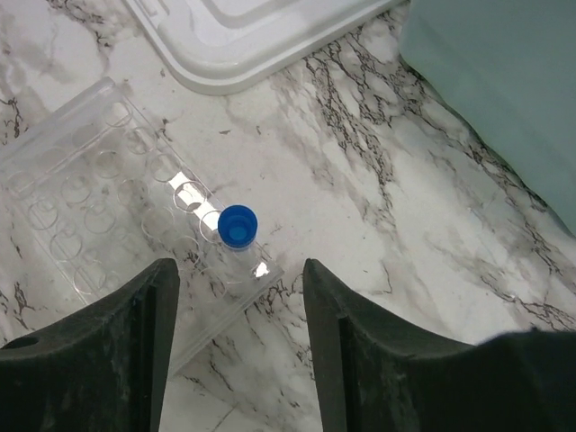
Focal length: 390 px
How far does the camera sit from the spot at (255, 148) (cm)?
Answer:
Around 22.5cm.
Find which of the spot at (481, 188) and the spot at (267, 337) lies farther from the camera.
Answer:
Farther: the spot at (481, 188)
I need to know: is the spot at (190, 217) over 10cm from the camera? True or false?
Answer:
true
